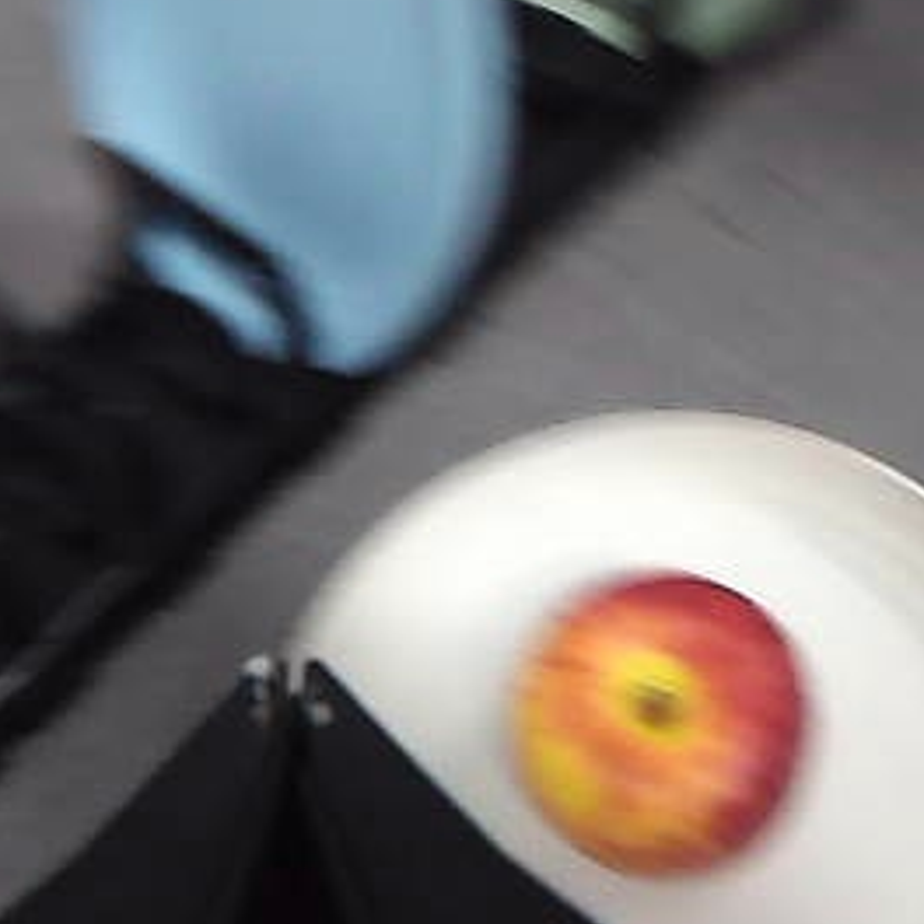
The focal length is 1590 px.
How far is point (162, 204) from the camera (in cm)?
51.6
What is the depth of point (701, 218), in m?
0.525
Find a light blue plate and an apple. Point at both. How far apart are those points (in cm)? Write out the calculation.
Light blue plate: at (288, 43), depth ≈ 51.3 cm
Apple: at (656, 698), depth ≈ 37.4 cm
Difference in the image plane ≈ 20.4 cm
Depth difference = 51.3 - 37.4 = 13.9 cm
Straight-line distance = √(difference in the image plane² + depth difference²) = √(20.4² + 13.9²) = 24.7 cm
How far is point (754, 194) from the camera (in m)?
0.523
